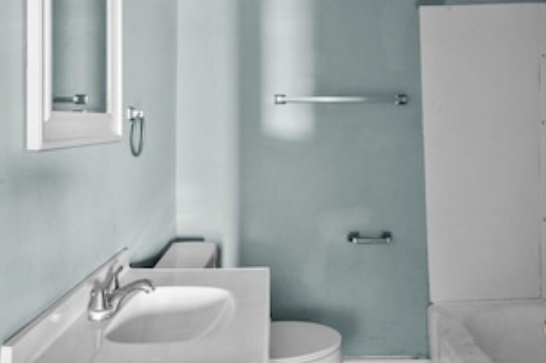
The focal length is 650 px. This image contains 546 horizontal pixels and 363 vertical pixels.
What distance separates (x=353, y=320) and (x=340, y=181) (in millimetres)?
630

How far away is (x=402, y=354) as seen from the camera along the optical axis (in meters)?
3.02

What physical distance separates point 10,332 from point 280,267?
1760 millimetres

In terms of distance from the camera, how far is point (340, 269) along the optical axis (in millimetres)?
2975

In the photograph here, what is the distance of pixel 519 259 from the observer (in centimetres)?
294

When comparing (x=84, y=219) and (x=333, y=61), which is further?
(x=333, y=61)

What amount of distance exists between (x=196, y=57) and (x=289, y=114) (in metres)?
0.49

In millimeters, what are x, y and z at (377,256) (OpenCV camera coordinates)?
(476, 333, 2971)

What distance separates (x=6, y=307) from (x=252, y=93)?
1770mm

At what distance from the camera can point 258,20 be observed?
112 inches

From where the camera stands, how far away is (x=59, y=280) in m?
1.54

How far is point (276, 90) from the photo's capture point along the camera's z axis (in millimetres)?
2876

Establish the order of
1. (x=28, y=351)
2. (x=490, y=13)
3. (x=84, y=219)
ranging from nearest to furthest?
(x=28, y=351), (x=84, y=219), (x=490, y=13)

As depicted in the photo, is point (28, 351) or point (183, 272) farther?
point (183, 272)

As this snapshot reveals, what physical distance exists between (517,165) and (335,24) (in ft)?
3.44

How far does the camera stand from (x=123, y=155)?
2044mm

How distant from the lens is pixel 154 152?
2.49 metres

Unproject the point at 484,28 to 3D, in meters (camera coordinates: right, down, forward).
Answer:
(0.96, -0.69, 2.82)

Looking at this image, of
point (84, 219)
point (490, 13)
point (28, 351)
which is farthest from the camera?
point (490, 13)

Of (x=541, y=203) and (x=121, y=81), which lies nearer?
(x=121, y=81)

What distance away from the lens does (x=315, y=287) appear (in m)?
2.98

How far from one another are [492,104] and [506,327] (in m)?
0.98

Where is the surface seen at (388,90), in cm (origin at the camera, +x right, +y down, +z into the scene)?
(52, -42, 288)
